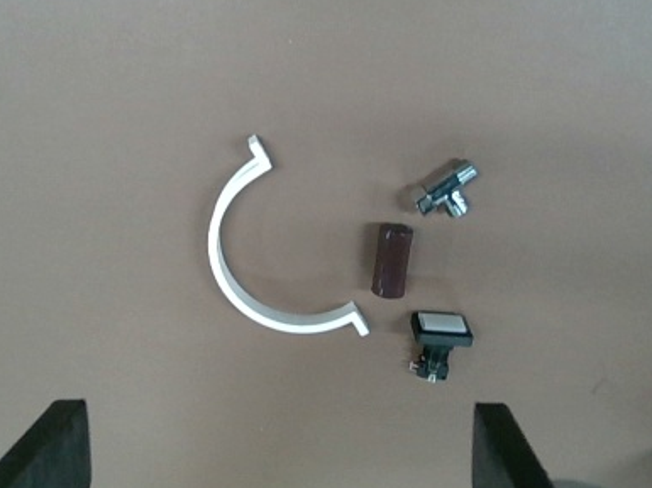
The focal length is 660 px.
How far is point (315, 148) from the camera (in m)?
0.558
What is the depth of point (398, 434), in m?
0.634
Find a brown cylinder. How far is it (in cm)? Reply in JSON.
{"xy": [393, 236], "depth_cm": 55.5}
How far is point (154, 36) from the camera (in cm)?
52.7
